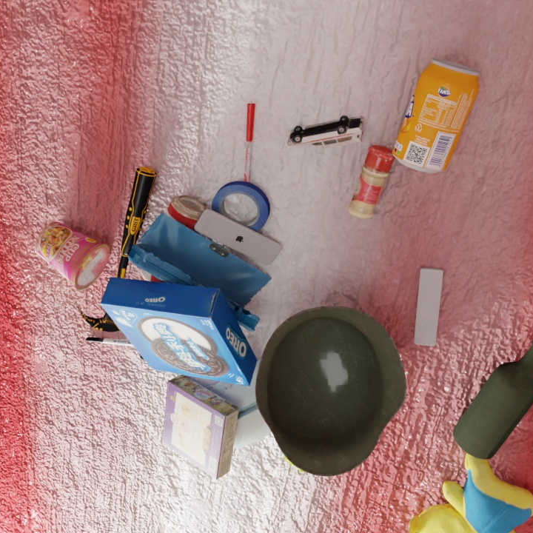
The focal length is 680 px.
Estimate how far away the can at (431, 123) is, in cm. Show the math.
Opposite edges: (456, 63), (413, 169)
Actual size parallel to the image plane: about 15.7 cm
Apparent size = sqrt((456 - 413)^2 + (169 - 63)^2) = 114 px
Distance = focal length * actual size / apparent size = 680 * 15.7 / 114 = 93.6 cm
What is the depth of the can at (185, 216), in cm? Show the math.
Opposite edges: (196, 197), (148, 279)
Actual size parallel to the image plane: about 16.3 cm
Apparent size = sqrt((196 - 148)^2 + (279 - 197)^2) = 95 px
Distance = focal length * actual size / apparent size = 680 * 16.3 / 95 = 116.7 cm
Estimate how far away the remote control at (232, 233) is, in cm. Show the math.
Opposite edges: (198, 218), (277, 256)
Actual size parallel to the image plane: about 14.3 cm
Apparent size = sqrt((277 - 198)^2 + (256 - 218)^2) = 88 px
Distance = focal length * actual size / apparent size = 680 * 14.3 / 88 = 110.5 cm
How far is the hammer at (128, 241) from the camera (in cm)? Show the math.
Opposite edges: (139, 167), (98, 330)
Actual size parallel to the image plane: about 29.7 cm
Apparent size = sqrt((139 - 98)^2 + (330 - 167)^2) = 168 px
Distance = focal length * actual size / apparent size = 680 * 29.7 / 168 = 120.2 cm
